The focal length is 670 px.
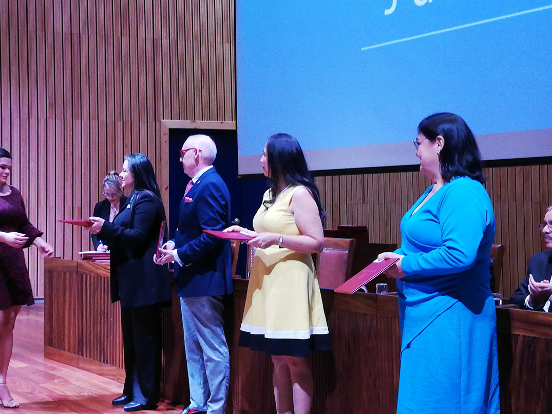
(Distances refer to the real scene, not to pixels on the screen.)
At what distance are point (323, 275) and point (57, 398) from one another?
1.63 meters

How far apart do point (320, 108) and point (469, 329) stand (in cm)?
309

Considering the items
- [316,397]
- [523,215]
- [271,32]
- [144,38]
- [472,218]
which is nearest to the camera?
[472,218]

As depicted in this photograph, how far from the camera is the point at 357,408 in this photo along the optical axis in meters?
2.57

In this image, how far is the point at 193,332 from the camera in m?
3.11

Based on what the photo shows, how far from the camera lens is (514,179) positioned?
20.4ft

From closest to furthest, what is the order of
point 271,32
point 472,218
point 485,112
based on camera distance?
point 472,218, point 485,112, point 271,32

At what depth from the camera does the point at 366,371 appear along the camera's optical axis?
254 centimetres

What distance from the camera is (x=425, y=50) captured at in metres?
4.04

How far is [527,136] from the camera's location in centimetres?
359

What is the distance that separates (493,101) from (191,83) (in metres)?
5.36

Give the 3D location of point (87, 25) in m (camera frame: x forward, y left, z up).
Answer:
(8.01, 2.25, 2.16)

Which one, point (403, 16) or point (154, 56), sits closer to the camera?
point (403, 16)

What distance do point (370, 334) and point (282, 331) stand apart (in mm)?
334

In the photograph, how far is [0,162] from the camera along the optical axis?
3.39 metres

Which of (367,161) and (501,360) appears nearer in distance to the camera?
(501,360)

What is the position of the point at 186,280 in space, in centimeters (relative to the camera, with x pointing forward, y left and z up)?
(299, 40, -33)

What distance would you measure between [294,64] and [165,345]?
91.1 inches

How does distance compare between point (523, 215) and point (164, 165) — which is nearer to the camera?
point (523, 215)

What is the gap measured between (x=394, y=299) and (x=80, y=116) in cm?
637

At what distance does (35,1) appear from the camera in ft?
25.6

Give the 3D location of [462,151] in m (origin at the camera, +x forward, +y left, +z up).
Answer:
(1.85, -0.52, 0.15)

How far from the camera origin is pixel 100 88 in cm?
807
